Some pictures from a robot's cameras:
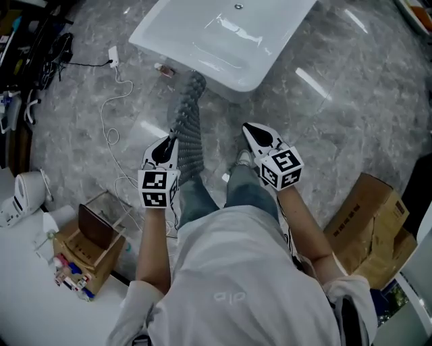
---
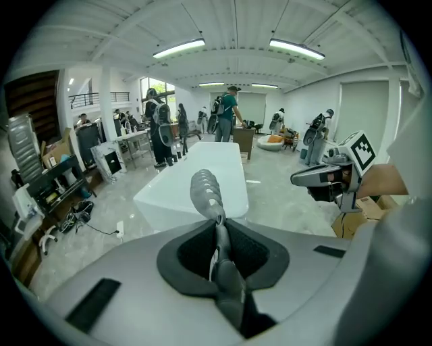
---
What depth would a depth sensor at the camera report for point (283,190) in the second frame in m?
Maybe 1.51 m.
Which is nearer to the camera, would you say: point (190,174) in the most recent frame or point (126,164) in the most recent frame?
Point (190,174) in the most recent frame, I think.
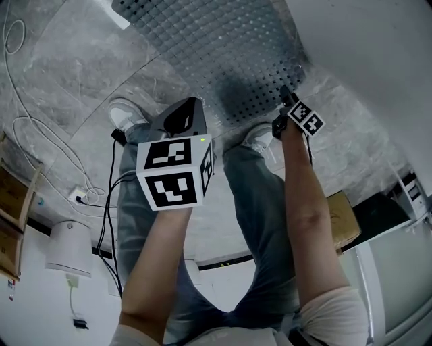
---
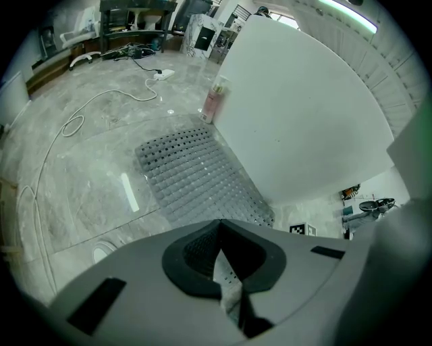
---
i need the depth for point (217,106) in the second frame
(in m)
Depth: 2.06 m.
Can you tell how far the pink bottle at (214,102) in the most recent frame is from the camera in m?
0.44 m, roughly.
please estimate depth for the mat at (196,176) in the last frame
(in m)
About 0.39 m.
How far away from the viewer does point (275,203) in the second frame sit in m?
It's roughly 1.27 m from the lens.
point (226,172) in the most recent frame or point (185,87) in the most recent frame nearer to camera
I'd say point (226,172) in the most recent frame.
